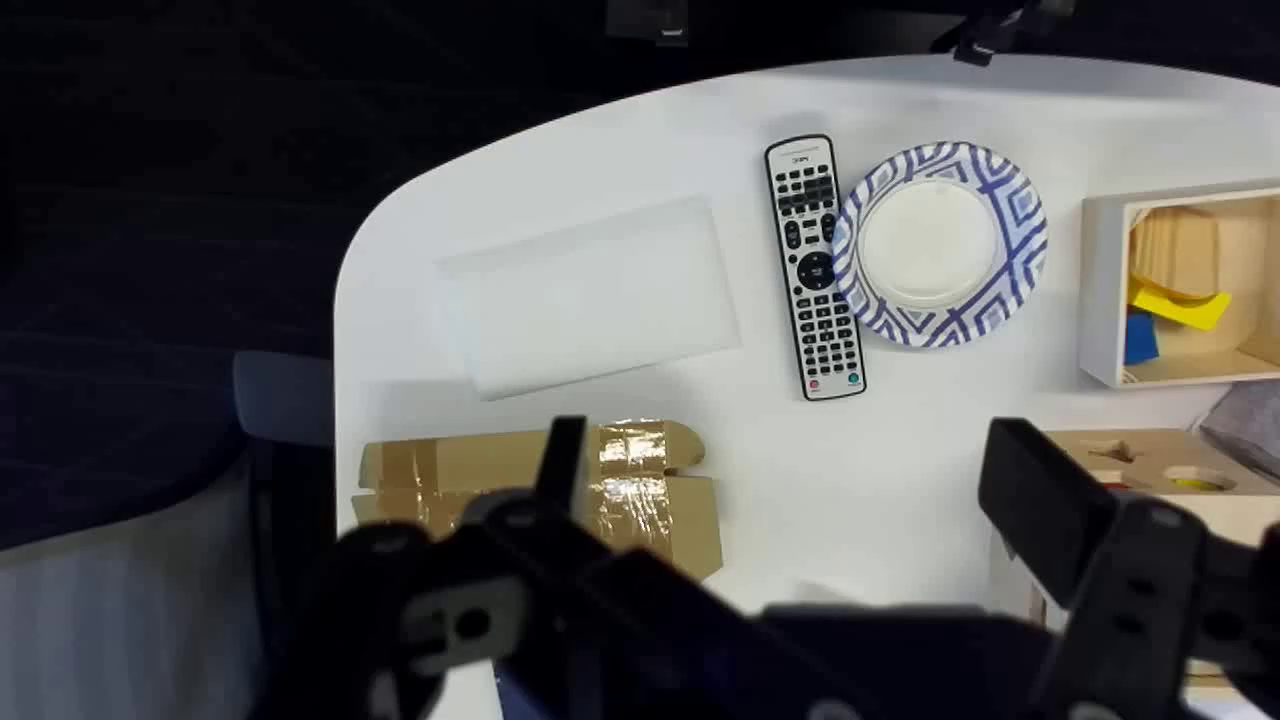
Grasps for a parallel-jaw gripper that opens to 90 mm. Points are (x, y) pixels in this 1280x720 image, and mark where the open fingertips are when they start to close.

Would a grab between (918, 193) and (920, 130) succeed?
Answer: Yes

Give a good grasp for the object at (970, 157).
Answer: [[772, 263], [872, 254]]

